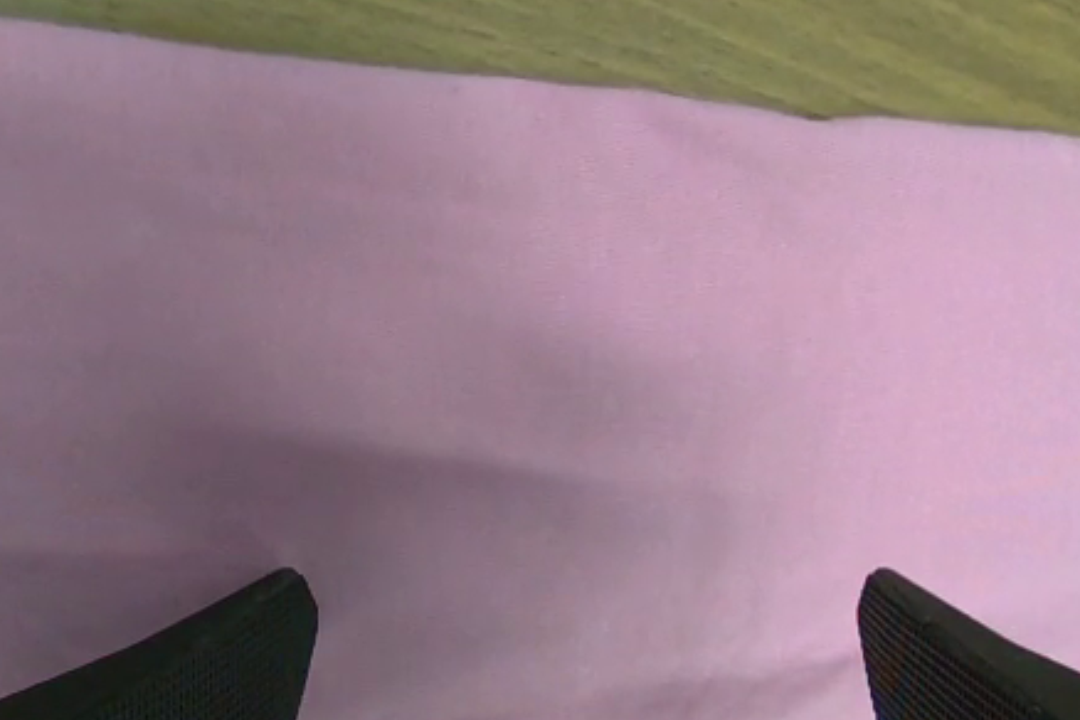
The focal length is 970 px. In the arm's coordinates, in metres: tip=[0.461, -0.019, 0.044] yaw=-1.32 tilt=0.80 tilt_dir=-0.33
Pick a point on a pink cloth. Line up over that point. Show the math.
Pink cloth: at (583, 380)
Spot straight below the gripper: (518, 548)
Gap right in the picture ≈ 0.013 m
Gap up in the picture ≈ 0.029 m
Picture right, in the arm's axes = (cos(yaw), sin(yaw)) = (cos(-1.32), sin(-1.32)) = (0.248, -0.969)
Picture up, in the arm's axes = (-sin(yaw), cos(yaw)) = (0.969, 0.248)
Move = gap right × picture right + gap up × picture up = 0.013 × (0.248, -0.969) + 0.029 × (0.969, 0.248) = (0.031, -0.005) m
Target = tip + move = (0.461, -0.019) + (0.031, -0.005) = (0.492, -0.024) m
Length of the move = √(0.031² + (-0.005)²) = 0.031 m
Lined up before the move (within 0.02 m)? 0.031 ≥ 0.02, so no
